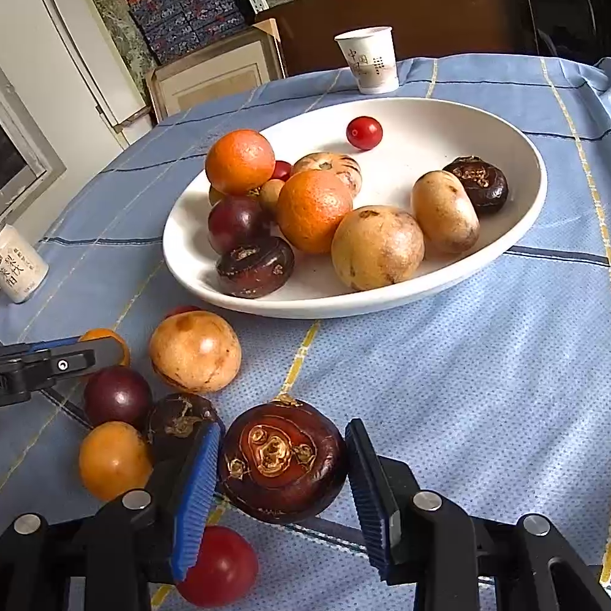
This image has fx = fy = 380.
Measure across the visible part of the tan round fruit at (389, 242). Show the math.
True size ≈ 4.3 cm
Edge pixels: (331, 256), (422, 235)
Size in pixels = √((422 - 331)² + (256 - 235)²) = 93 px
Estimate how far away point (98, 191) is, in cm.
49.8
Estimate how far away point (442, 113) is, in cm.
25.0
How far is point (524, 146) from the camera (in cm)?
18.2
